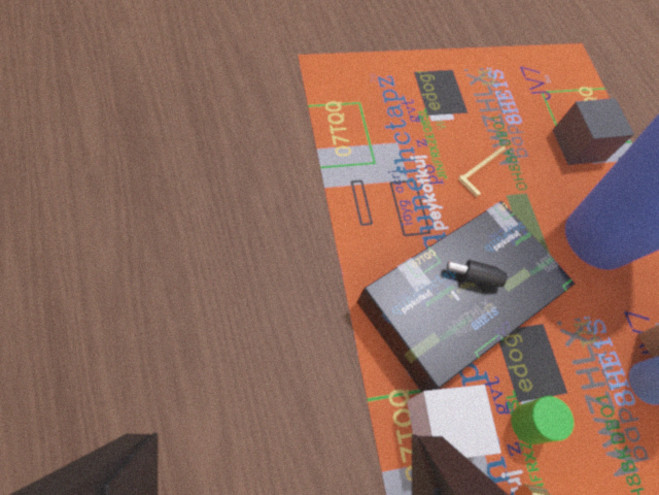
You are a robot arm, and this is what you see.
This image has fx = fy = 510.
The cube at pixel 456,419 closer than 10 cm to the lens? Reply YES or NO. NO
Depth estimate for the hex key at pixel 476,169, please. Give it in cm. 35.1
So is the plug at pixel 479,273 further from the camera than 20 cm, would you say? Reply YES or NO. YES
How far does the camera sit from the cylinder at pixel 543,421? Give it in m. 0.260
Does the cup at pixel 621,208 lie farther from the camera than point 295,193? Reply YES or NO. NO
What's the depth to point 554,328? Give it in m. 0.312
